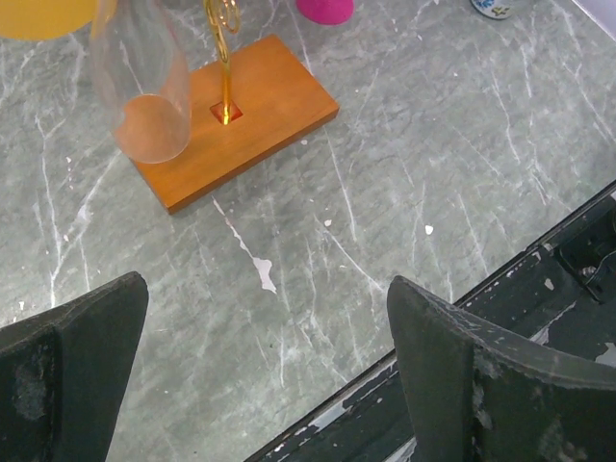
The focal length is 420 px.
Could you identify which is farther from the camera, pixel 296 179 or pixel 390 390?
pixel 296 179

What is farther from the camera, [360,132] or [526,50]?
[526,50]

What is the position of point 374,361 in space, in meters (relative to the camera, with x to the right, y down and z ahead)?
(0.060, 0.118, 0.378)

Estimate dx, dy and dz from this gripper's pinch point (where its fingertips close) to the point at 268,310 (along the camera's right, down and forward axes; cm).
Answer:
(-2.2, 5.4, 22.8)

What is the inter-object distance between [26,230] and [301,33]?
373 millimetres

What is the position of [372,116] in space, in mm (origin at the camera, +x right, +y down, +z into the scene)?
(71, -129, 476)

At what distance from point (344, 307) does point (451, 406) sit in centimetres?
29.9

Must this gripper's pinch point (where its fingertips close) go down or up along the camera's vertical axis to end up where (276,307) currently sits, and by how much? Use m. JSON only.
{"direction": "down", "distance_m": 0.052}

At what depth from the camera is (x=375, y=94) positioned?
489 mm

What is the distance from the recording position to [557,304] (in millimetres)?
428

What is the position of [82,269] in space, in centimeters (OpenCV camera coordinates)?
(-20.2, 3.5, 35.9)

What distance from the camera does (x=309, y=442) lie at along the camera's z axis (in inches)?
13.52

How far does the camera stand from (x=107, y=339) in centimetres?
11.2

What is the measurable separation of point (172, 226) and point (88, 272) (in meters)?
0.09

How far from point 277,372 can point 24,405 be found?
29.8 centimetres

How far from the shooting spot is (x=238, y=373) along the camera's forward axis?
35.3 cm

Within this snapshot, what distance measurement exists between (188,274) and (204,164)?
107mm

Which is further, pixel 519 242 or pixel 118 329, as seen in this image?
pixel 519 242

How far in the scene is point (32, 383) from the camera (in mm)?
78

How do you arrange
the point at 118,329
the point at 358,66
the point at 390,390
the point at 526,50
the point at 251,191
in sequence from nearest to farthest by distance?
the point at 118,329
the point at 390,390
the point at 251,191
the point at 358,66
the point at 526,50

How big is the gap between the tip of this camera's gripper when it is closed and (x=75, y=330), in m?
0.07

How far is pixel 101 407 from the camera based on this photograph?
0.11 metres

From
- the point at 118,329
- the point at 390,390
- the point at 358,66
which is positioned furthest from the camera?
the point at 358,66

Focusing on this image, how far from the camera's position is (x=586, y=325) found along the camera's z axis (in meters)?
0.42

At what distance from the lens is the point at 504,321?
1.356 feet

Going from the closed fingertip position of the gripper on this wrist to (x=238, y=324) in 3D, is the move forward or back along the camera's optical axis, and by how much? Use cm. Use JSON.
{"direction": "forward", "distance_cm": 21.9}

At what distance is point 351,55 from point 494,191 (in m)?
0.23
